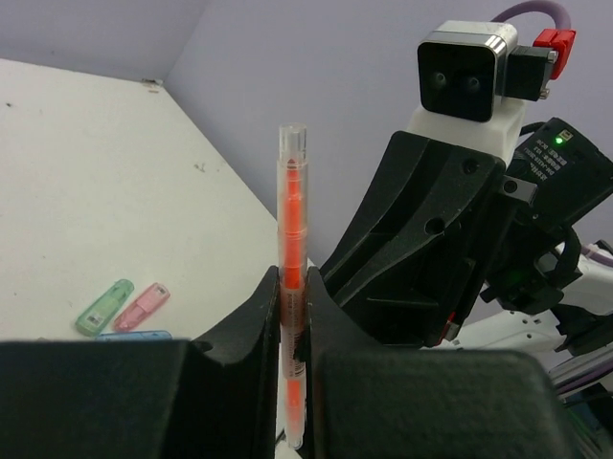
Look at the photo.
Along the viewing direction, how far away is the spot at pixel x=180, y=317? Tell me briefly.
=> Somewhere near 48.1 centimeters.
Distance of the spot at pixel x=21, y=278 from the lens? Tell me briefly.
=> 38.4 centimeters, roughly.
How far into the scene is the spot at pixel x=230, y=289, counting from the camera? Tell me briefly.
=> Looks like 57.7 centimeters.
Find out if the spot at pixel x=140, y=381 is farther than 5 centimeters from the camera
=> nope
